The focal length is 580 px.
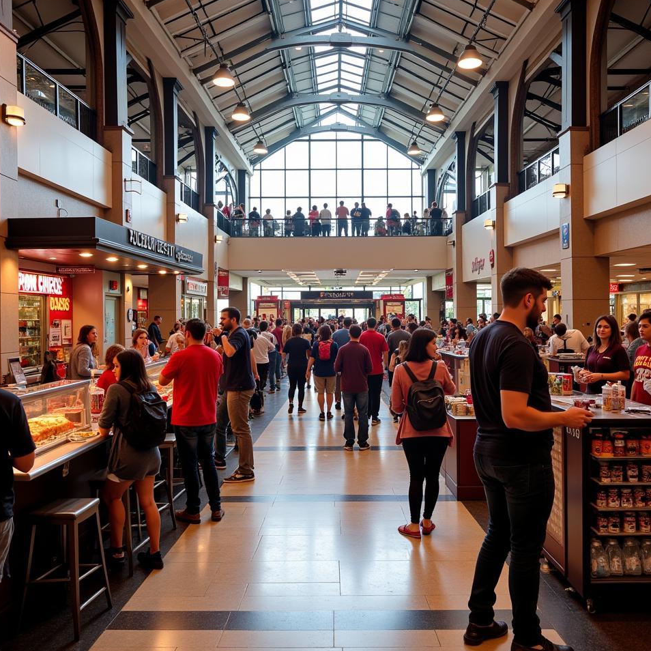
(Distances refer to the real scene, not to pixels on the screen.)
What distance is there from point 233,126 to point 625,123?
1563 centimetres

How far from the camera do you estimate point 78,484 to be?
15.2 ft

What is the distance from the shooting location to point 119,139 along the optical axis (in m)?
11.6

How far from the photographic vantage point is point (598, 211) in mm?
10700

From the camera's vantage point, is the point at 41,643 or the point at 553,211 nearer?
the point at 41,643

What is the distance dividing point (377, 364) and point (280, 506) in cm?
409

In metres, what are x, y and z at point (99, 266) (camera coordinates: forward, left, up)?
(11.13, 4.34, 1.14)

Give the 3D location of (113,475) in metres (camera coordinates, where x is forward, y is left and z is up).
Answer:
(4.16, 1.52, -1.07)

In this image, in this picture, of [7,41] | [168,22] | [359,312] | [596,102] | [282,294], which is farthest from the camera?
[282,294]

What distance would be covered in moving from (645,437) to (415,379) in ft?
5.69

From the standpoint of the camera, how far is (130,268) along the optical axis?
11.7 m

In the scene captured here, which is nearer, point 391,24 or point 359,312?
point 391,24

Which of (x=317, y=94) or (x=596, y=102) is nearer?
(x=596, y=102)

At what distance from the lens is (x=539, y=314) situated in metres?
3.07

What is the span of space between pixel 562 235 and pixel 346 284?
2298 centimetres

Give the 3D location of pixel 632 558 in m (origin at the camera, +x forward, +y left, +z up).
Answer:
(3.70, -1.96, -1.49)

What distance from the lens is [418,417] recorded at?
4.63 metres

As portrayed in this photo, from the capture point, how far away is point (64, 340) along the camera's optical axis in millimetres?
11284

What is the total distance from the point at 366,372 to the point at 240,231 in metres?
15.7

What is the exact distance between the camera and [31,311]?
10379 millimetres

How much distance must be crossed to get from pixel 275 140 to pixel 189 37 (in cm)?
1479

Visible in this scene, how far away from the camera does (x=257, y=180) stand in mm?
30373

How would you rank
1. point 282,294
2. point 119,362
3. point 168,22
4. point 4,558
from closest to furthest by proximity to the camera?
1. point 4,558
2. point 119,362
3. point 168,22
4. point 282,294
